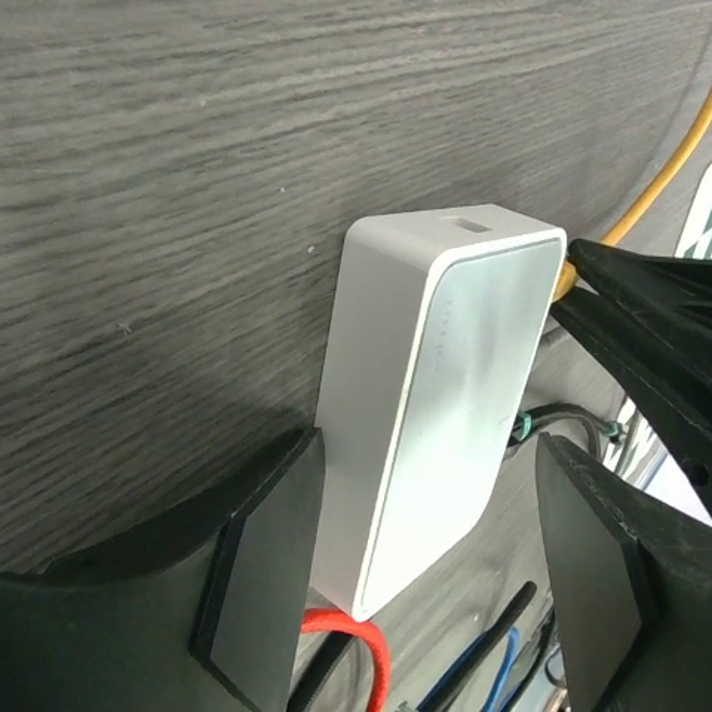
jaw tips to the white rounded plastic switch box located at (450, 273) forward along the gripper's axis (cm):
1.3
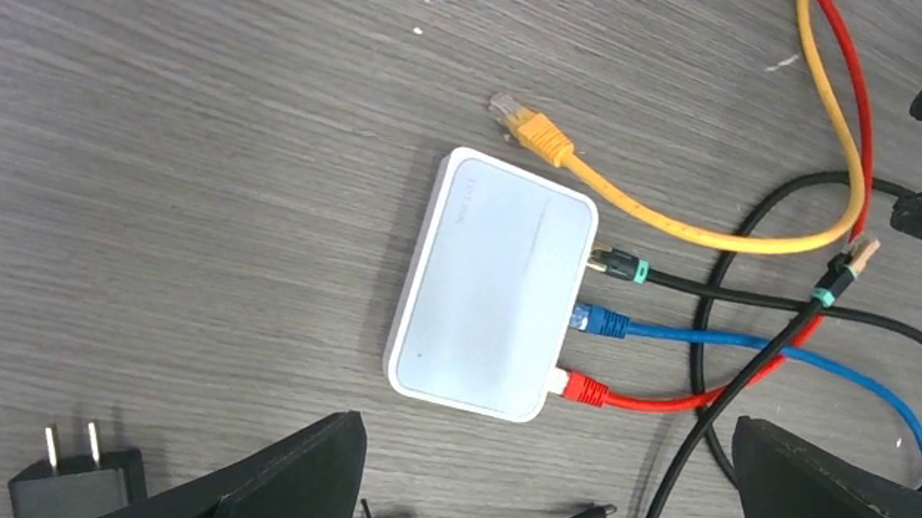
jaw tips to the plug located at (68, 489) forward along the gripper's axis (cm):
2.1
